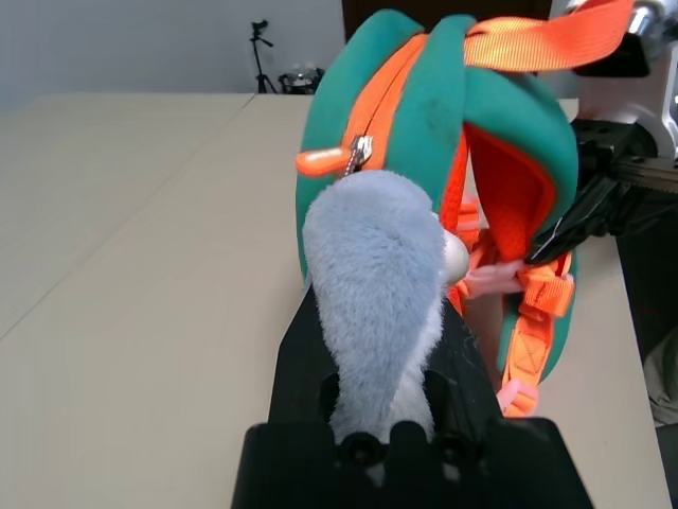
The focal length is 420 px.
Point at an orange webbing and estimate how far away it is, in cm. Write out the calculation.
Pixel: (516, 45)
Endpoints: (465, 56), (627, 25)
Size in the image = √((627 - 465)² + (56 - 25)²) = 165 px
Physical size ≈ 7.0 cm
Distance from the camera = focal length · physical size / size in the image = 420 · 7.0 / 165 = 17.8 cm
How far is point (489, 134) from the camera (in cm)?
18.8
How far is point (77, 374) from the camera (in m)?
0.37
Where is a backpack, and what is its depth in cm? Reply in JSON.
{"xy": [443, 95], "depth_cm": 18.0}
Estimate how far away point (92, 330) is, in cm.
40.5
